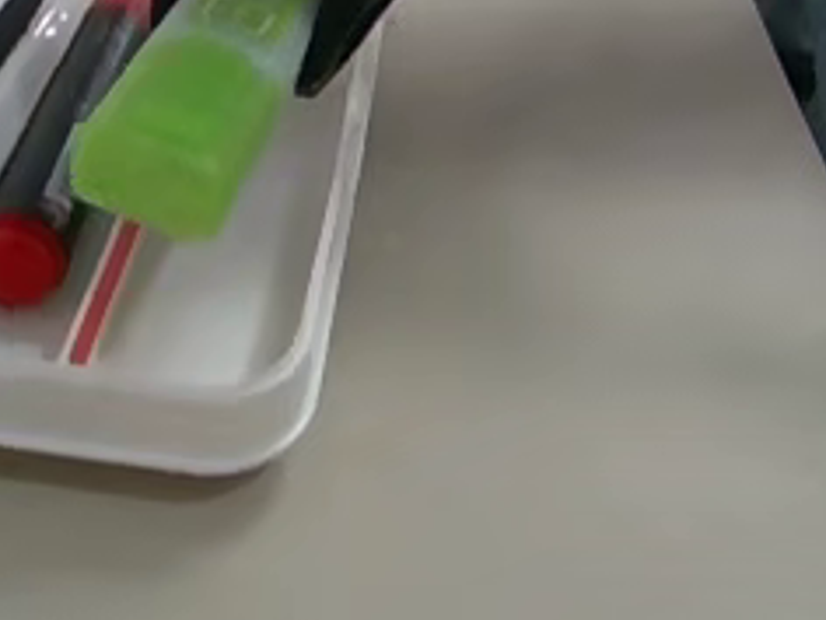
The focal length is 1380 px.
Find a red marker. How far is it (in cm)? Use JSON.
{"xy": [26, 229], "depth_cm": 23.2}
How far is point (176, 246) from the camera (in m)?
0.251
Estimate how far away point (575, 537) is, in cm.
19.6
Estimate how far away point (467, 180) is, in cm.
28.1
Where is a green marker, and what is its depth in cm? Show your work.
Position in the image: (176, 138)
Opposite edges: (155, 32), (285, 101)
Span in pixels = √((285 - 155)² + (101 - 32)²) = 147 px
Physical span ≈ 2.5 cm
Depth = focal length × physical span / span in pixels = 1380 × 2.5 / 147 = 23.5 cm
